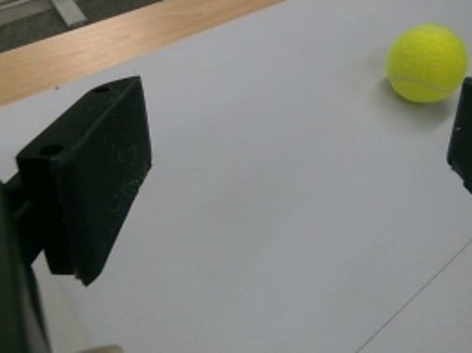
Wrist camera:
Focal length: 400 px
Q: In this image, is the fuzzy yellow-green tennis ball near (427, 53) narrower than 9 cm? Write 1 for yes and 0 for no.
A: 1
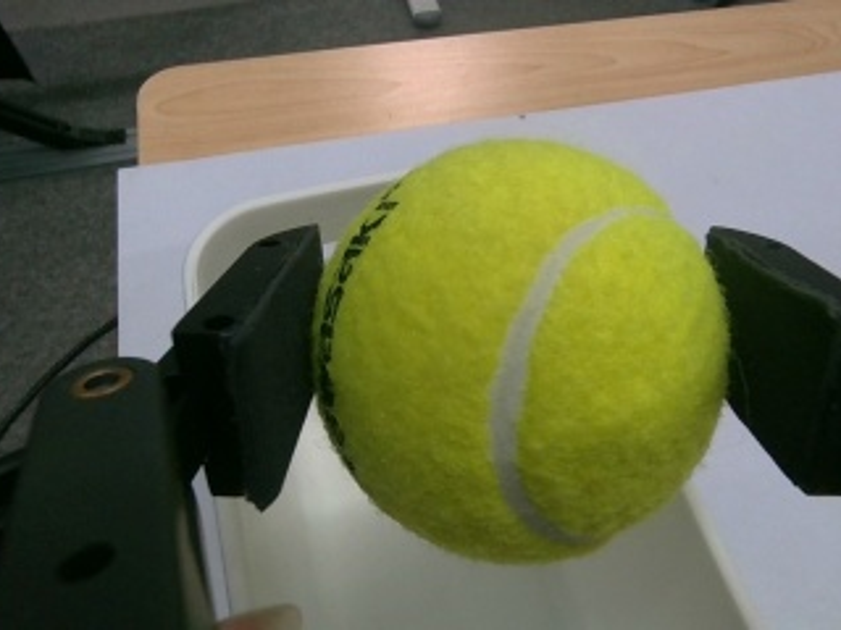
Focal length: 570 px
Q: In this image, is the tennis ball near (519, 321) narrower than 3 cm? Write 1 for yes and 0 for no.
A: 0
